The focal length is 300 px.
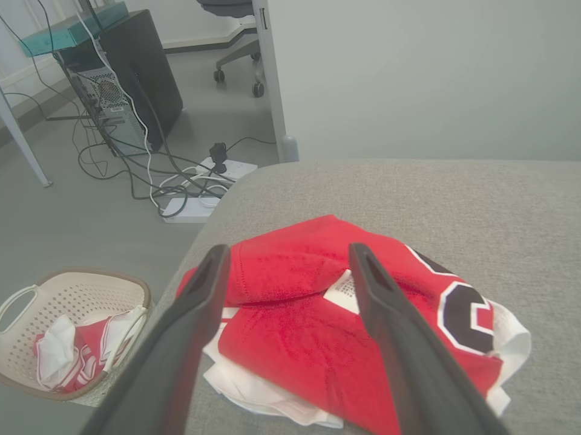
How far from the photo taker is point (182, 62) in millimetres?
2194

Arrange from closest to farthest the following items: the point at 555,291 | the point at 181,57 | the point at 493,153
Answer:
the point at 555,291
the point at 493,153
the point at 181,57

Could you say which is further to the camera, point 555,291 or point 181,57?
point 181,57

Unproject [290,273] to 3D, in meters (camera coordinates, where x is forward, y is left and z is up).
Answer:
(0.196, 0.000, -0.037)

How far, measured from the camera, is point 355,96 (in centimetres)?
59.7

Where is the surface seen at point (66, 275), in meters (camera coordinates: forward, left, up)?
(0.577, 0.431, -0.113)

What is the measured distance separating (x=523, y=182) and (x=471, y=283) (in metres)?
0.165

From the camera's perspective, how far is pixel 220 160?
1.015 m

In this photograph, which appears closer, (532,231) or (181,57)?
(532,231)

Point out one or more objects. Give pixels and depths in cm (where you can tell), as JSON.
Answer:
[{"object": "grey fabric cushion", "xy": [572, 241], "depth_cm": 25.2}, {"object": "white power strip", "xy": [189, 210], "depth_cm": 90.3}, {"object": "white basket", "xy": [76, 296], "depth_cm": 59.1}, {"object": "pale wall", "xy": [452, 72], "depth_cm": 52.3}, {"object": "black computer tower", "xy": [149, 67]}]

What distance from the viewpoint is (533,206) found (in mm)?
289

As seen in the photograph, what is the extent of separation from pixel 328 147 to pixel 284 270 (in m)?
0.545

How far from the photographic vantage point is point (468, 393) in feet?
0.181

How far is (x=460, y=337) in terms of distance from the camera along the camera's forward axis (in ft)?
0.511

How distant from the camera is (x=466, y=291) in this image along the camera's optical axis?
16.8cm

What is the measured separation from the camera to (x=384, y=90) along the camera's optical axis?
22.59 inches

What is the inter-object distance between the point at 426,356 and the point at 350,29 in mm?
580

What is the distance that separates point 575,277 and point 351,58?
18.94 inches
